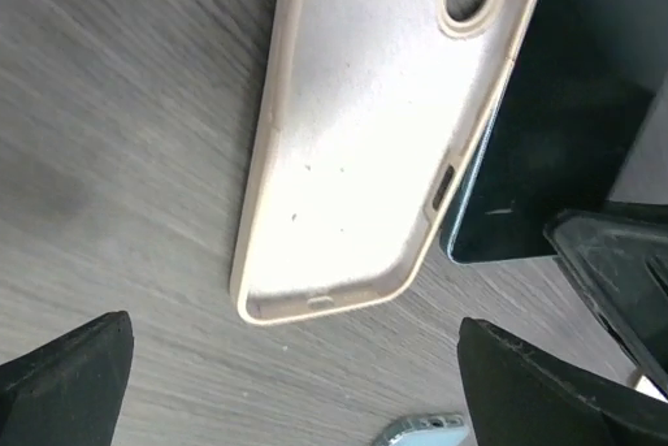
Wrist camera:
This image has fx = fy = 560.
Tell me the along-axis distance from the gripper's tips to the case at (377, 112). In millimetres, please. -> about 66 millimetres
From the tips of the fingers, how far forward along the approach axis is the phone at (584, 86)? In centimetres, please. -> about 9.0 centimetres
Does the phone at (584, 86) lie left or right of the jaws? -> right
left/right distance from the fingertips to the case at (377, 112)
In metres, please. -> 0.027 metres to the right
